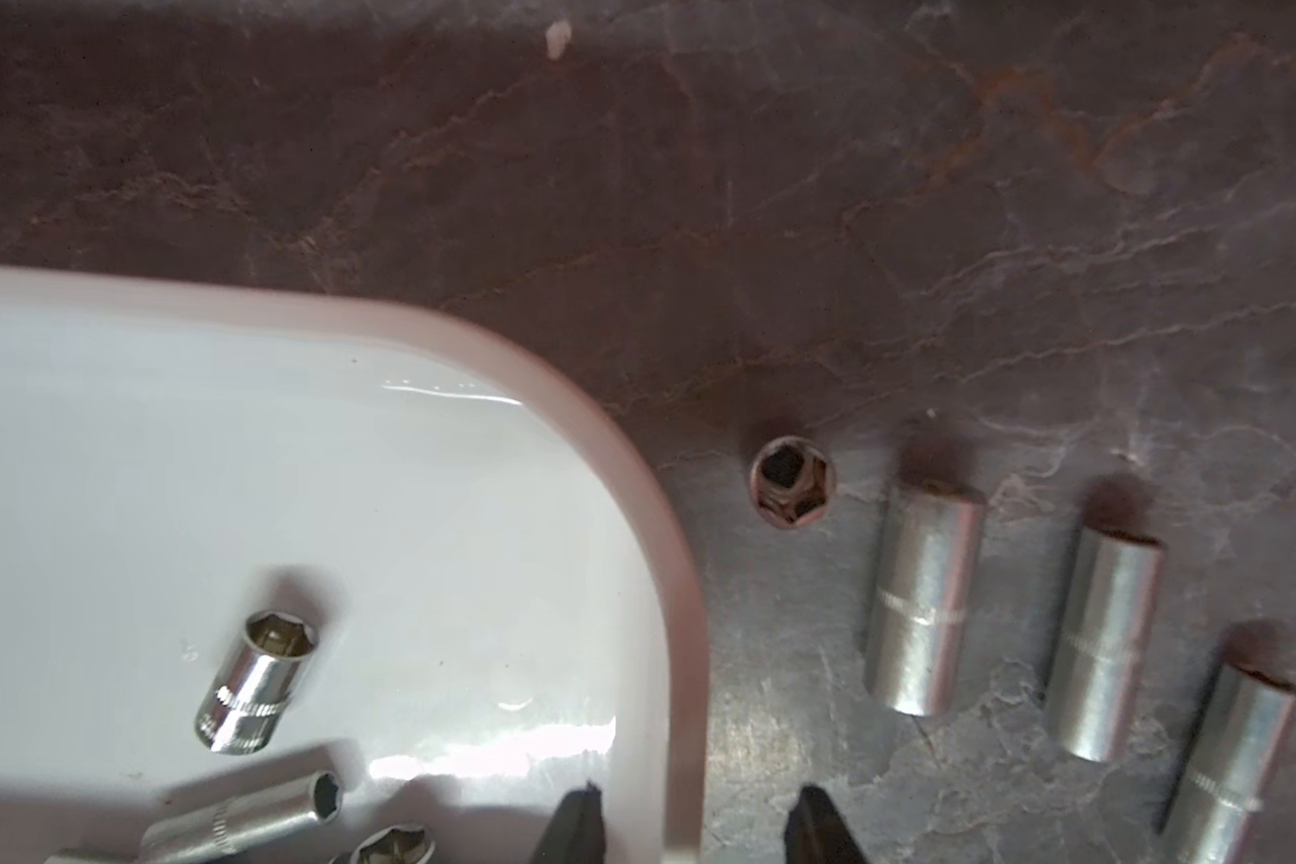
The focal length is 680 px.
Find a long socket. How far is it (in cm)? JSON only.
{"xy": [1117, 564], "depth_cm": 14.7}
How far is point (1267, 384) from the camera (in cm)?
15.4
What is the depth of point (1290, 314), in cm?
15.2
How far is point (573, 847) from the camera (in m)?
0.082
